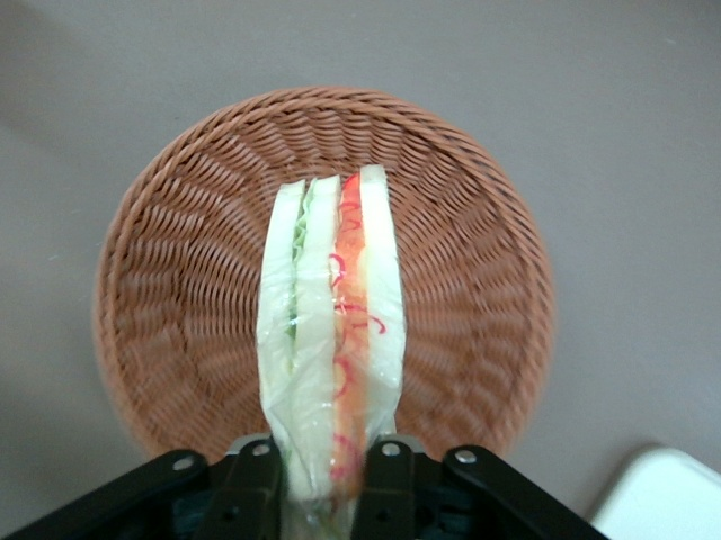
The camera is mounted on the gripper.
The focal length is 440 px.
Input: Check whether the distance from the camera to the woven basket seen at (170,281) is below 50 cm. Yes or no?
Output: yes
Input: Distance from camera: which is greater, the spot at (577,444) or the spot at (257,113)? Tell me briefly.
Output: The spot at (577,444).
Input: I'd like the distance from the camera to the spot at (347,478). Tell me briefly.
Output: 11.2 cm, roughly.
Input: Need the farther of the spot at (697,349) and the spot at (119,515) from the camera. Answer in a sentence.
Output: The spot at (697,349) is further.
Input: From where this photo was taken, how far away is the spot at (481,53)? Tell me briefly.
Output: Looks like 31.9 cm.
